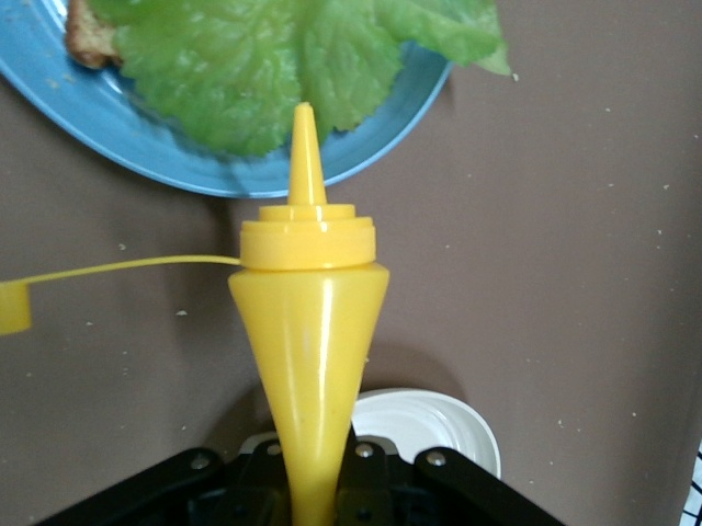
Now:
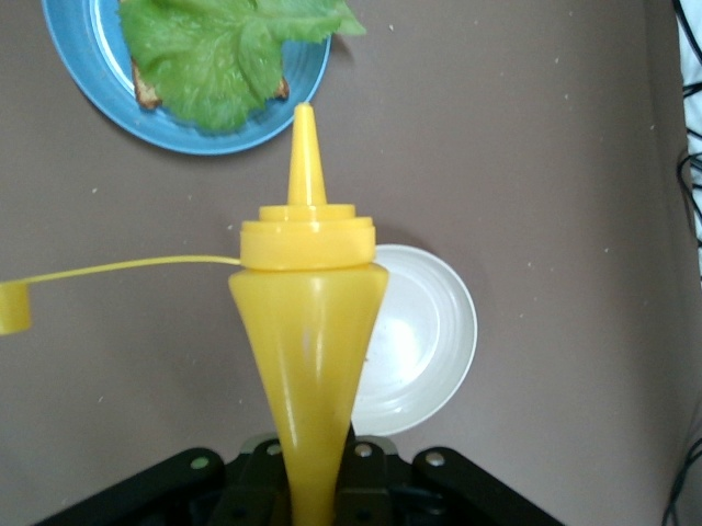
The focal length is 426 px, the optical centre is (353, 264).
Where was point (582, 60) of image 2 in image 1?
[688, 196]
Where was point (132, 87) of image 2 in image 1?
[63, 12]
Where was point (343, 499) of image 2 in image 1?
on the gripper
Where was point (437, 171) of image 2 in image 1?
[504, 291]
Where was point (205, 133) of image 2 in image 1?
[189, 146]
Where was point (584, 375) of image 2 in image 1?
out of view
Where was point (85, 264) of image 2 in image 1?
out of view
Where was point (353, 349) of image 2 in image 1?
moved
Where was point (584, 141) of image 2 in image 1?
[658, 290]
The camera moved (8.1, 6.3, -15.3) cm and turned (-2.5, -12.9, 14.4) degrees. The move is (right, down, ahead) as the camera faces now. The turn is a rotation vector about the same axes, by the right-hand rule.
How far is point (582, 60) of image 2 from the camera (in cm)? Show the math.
Match in image 1: (688, 196)
Lens distortion: small
Without the rotation = (688, 196) rotated by (2.5, 12.9, -14.4) degrees = (845, 41)
Disparity in x = 845 - 582 = 263 px
Pixels from centre = 845 - 353 = 492 px
Depth = (focal length · move right - pixels from centre · move ahead) / disparity = (426 · 8.1 - 492 · (-15.3)) / 263 = (3450.6 - (-7527.6)) / 263 = 10978.2 / 263 = 41.7 cm
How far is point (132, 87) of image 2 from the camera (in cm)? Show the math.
Match in image 1: (63, 12)
Lens distortion: small
Without the rotation = (63, 12) rotated by (2.5, 12.9, -14.4) degrees = (134, 82)
Disparity in y = 82 - 87 = -5 px, too small to triangulate
Depth by eye ≈ 32.1 cm
